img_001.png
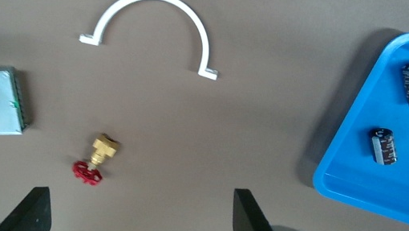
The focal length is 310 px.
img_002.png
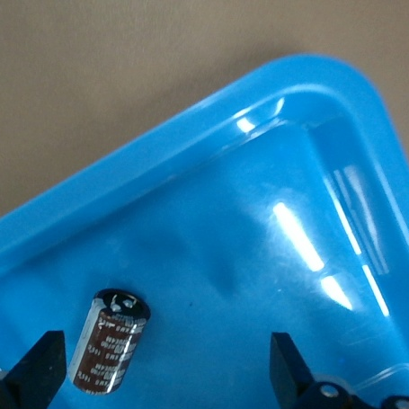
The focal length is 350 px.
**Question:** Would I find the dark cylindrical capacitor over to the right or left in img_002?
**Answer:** left

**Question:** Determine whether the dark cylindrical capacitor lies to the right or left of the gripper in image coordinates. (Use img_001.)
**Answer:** right

